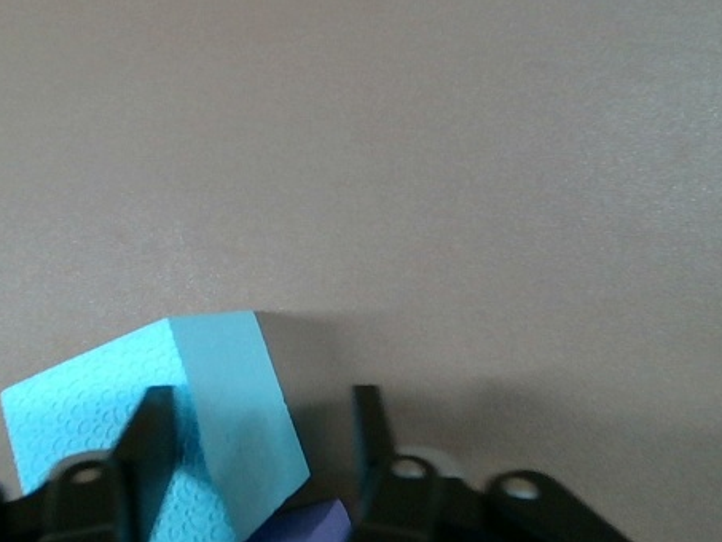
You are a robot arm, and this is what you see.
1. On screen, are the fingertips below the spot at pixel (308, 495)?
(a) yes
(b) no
(b) no
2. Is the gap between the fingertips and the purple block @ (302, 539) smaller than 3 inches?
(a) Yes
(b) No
(a) Yes
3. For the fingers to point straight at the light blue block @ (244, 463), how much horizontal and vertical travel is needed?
Left: 0.2 inches; down: 0.5 inches
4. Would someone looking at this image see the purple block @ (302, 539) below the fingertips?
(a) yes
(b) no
(a) yes
